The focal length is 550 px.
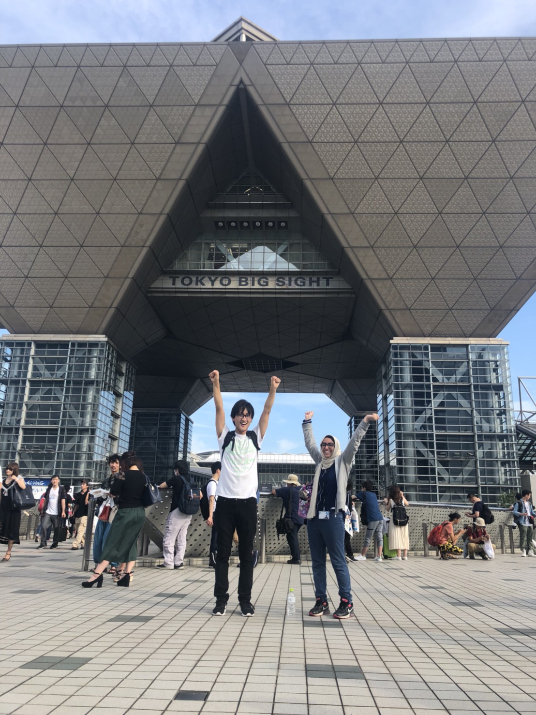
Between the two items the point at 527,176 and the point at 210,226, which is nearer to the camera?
the point at 527,176

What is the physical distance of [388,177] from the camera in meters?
29.0

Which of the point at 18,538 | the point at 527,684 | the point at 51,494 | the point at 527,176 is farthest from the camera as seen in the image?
the point at 527,176

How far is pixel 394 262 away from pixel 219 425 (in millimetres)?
25958

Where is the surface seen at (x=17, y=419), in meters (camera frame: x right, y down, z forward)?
(-15.21, 3.77, 33.34)

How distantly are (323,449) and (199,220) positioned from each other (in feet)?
101

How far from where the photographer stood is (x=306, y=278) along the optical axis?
115ft

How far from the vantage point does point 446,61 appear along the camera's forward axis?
2731cm

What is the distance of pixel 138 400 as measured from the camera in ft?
184

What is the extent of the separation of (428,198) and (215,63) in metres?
13.1

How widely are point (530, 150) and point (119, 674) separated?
3069 centimetres

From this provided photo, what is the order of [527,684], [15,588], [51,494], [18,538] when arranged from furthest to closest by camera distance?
1. [51,494]
2. [18,538]
3. [15,588]
4. [527,684]

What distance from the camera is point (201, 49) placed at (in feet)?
91.7

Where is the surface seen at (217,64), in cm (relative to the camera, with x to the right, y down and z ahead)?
(-256, -1500, 2811)

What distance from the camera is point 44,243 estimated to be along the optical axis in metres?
30.0

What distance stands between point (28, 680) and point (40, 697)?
38cm

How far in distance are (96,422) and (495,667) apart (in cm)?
3189

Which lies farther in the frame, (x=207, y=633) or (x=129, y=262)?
(x=129, y=262)

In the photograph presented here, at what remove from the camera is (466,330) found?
3294cm

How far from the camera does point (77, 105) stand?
92.7 feet

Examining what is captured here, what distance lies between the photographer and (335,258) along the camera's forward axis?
1314 inches

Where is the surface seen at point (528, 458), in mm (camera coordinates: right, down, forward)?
(27519, 10686, 57969)
